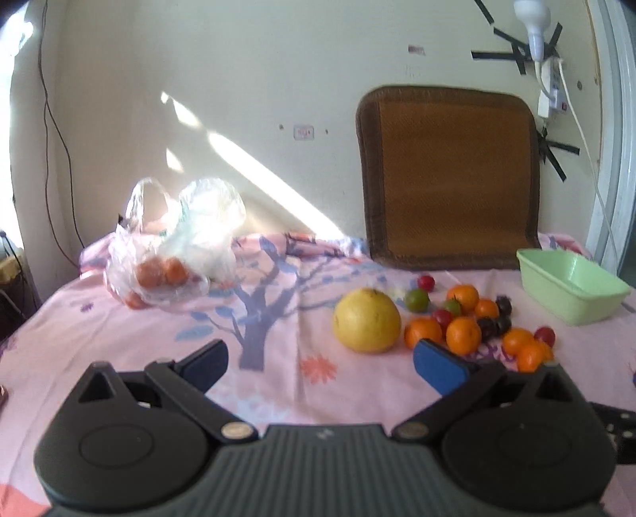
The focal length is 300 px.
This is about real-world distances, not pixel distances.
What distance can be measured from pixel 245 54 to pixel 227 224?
0.31 metres

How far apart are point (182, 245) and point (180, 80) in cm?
31.4

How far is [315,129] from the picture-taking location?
0.47m

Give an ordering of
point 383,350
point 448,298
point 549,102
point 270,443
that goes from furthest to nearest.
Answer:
point 549,102 → point 448,298 → point 383,350 → point 270,443

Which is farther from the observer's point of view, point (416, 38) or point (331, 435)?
point (416, 38)

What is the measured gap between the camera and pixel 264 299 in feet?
1.19

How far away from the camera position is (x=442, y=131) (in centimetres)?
45.5

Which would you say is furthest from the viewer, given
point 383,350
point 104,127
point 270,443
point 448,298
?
point 104,127

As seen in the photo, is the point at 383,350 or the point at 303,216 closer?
the point at 383,350

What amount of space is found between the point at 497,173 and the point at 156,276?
0.60 metres

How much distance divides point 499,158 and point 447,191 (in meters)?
0.14

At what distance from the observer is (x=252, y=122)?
1.492 feet

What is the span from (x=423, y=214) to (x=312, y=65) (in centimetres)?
33.5

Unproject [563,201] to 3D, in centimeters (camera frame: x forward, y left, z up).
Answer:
(52.8, -57.7, 17.5)

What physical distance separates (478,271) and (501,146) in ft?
0.83

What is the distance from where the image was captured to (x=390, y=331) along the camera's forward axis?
264mm

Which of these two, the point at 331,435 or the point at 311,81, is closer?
the point at 331,435

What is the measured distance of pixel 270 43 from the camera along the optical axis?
1.283 feet

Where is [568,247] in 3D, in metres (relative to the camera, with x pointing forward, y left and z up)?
(0.529, -0.582, 0.062)

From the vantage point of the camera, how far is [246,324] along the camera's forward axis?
317 millimetres

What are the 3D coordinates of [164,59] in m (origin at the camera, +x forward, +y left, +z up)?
(0.380, 0.298, 0.398)

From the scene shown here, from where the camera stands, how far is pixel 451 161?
1.570 feet

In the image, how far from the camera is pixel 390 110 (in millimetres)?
441
